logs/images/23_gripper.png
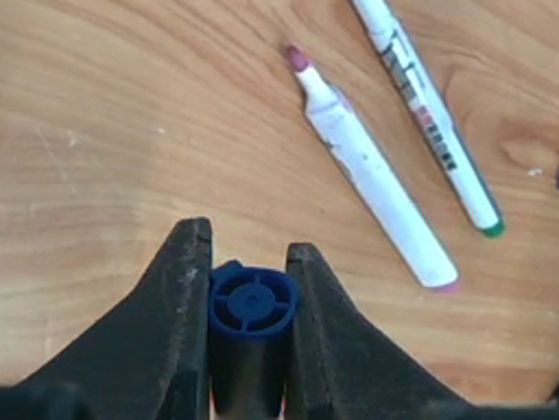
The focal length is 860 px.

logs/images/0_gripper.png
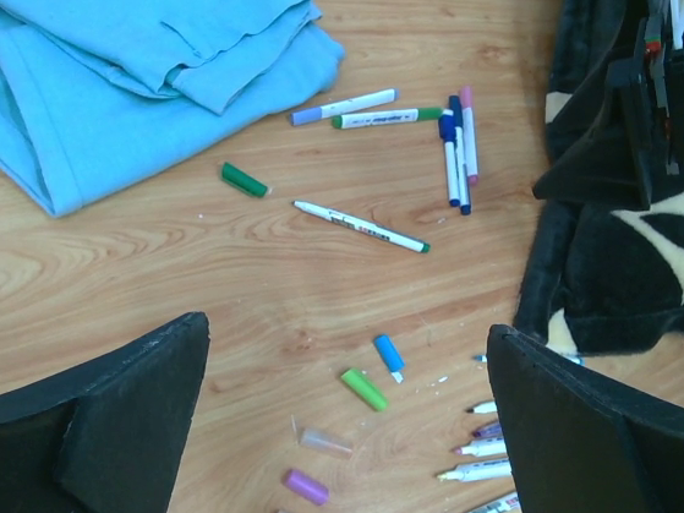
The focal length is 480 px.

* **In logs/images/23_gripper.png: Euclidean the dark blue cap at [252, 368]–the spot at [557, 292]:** 28 centimeters
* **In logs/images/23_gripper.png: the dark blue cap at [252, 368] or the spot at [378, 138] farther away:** The spot at [378, 138]
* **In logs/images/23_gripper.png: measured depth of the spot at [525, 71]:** 33 centimeters
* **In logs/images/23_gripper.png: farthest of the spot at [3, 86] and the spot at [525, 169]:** The spot at [525, 169]
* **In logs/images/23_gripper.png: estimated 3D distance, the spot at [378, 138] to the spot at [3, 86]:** 13 centimeters
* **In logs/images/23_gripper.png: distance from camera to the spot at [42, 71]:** 19 centimeters
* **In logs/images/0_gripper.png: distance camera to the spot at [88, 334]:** 34 centimeters
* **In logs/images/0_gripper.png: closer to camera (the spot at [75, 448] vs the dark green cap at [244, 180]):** The spot at [75, 448]
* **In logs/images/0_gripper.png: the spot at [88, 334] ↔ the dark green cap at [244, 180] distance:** 17 centimeters
